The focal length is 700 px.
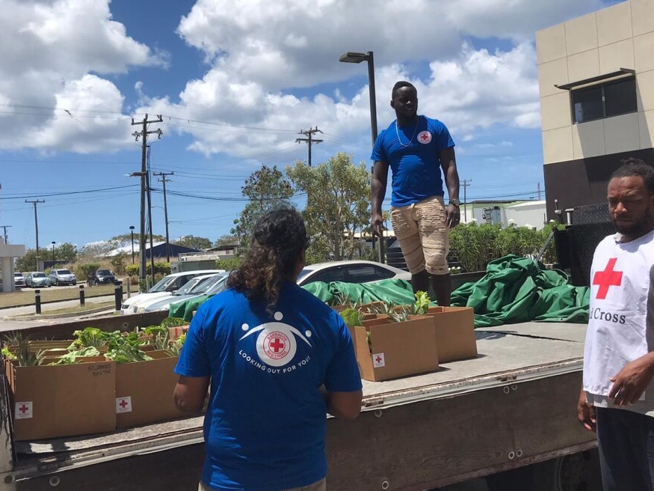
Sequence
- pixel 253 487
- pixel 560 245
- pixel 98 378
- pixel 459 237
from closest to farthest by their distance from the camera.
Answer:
pixel 253 487 < pixel 98 378 < pixel 560 245 < pixel 459 237

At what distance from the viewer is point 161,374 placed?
2.92 m

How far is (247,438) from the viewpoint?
7.03ft

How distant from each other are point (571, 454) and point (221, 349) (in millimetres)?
2572

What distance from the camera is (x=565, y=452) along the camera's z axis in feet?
11.6

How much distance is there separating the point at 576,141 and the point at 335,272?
596 inches

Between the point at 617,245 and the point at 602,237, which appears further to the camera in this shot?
the point at 602,237

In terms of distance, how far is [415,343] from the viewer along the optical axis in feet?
11.9

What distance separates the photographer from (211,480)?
7.16 feet

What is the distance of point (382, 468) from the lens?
289 centimetres

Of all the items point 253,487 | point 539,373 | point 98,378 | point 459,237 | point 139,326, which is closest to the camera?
point 253,487

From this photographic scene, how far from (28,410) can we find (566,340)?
3195 millimetres

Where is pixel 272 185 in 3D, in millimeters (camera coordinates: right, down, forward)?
(-2114, -2328, 27049)

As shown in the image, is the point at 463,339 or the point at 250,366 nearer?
the point at 250,366

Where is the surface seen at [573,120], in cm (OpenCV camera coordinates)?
(798, -403, 2288)

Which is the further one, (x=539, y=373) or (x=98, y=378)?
(x=539, y=373)

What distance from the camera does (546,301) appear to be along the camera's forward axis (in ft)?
18.3

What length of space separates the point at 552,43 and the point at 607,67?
2.17 metres

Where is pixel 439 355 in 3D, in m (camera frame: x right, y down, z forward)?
(0.62, 0.61, 3.92)

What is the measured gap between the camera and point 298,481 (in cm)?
217

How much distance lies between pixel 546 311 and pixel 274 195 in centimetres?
2125

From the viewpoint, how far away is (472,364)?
12.6ft

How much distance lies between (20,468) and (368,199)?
22.1 meters
